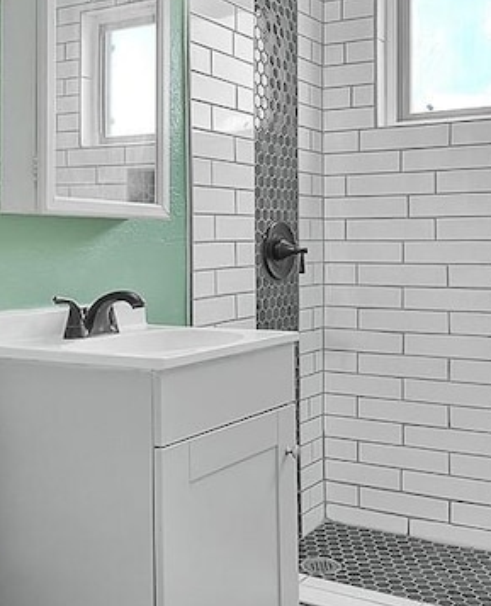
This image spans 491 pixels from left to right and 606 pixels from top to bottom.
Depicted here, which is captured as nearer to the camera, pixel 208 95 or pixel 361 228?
pixel 208 95

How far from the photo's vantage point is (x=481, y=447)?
115 inches

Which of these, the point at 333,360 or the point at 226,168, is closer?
the point at 226,168

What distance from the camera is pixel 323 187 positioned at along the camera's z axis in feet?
10.6

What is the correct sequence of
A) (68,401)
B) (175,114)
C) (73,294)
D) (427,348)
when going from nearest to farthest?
(68,401)
(73,294)
(175,114)
(427,348)

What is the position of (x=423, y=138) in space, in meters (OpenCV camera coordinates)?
(0.60, -0.55, 3.02)

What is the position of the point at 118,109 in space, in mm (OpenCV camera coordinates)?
(-291, -439, 2066)

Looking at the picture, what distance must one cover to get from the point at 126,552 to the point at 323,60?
216cm

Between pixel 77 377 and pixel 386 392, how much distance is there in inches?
64.6

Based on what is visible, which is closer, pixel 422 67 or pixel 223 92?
pixel 223 92

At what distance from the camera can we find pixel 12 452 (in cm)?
177

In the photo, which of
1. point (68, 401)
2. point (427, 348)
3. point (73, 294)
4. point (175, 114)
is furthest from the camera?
point (427, 348)

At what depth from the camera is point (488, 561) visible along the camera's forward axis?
9.09 ft

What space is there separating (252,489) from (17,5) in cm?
111

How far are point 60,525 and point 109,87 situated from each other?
98 cm

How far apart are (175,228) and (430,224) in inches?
39.8

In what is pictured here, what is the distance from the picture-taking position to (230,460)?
1.79 metres

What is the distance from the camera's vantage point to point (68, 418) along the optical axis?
169 cm

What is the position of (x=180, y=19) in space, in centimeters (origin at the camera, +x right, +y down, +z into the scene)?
(-17, -76, 246)

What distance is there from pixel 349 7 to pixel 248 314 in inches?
47.5

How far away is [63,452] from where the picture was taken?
5.59 ft

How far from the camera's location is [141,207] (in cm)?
215

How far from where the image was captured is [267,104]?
288cm
